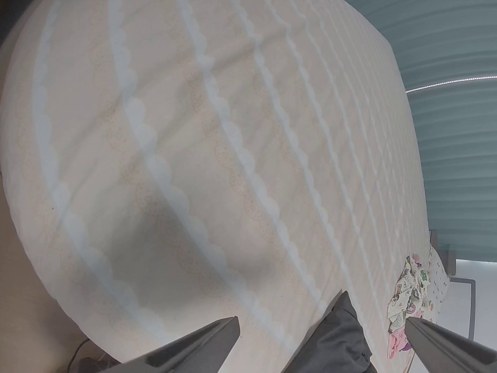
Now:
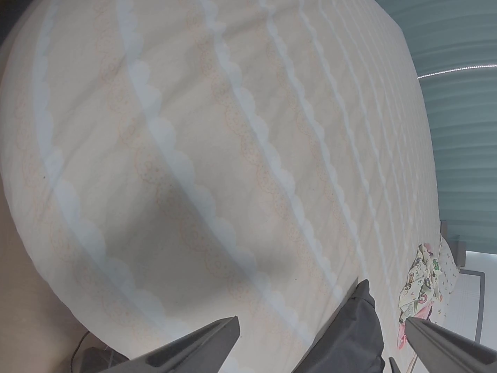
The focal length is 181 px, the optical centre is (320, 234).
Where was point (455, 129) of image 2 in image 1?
[443, 141]
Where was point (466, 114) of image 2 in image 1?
[454, 126]
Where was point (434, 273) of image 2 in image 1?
[422, 284]
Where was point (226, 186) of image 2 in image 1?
[217, 216]
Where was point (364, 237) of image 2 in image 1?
[348, 253]
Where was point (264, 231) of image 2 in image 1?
[251, 255]
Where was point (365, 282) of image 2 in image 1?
[345, 294]
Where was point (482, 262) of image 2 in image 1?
[473, 269]
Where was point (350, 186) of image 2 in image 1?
[333, 207]
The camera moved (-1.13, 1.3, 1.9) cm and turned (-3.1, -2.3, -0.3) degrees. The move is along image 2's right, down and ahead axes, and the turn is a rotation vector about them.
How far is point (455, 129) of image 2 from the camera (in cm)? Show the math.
Match in image 1: (443, 141)
Lens distortion: too large to triangulate
Estimated depth ~ 109.4 cm
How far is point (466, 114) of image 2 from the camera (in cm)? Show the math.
Match in image 1: (454, 126)
Lens distortion: too large to triangulate
Estimated depth ~ 96.6 cm
